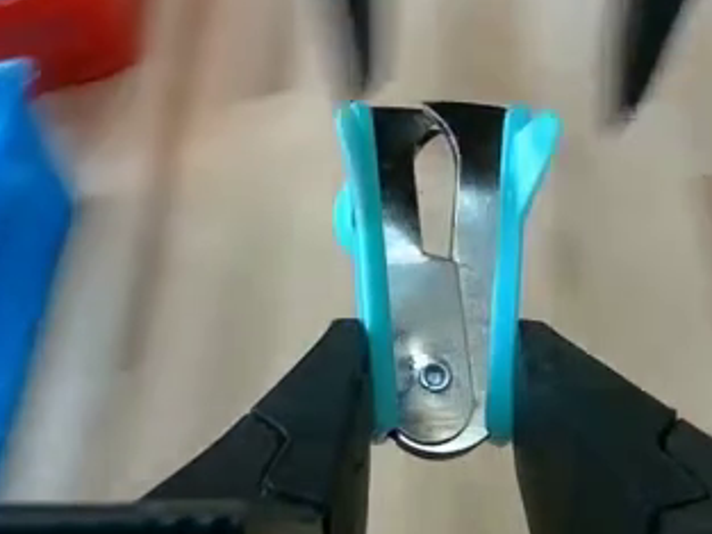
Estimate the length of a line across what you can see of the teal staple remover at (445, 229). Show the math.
Actual size ≈ 5.2 cm
Opposite edges: (440, 455), (448, 103)
Size in pixels = √((448 − 440)² + (455 − 103)²) = 352 px
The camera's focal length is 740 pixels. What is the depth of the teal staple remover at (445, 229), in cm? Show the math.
Distance from the camera = focal length × actual size ÷ size in pixels = 740 × 5.2 ÷ 352 = 10.9 cm
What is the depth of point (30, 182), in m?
0.258
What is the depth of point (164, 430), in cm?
22.9
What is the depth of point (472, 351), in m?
0.102
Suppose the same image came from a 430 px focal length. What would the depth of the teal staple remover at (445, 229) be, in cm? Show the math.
Distance from the camera = focal length × actual size ÷ size in pixels = 430 × 5.2 ÷ 352 = 6.4 cm
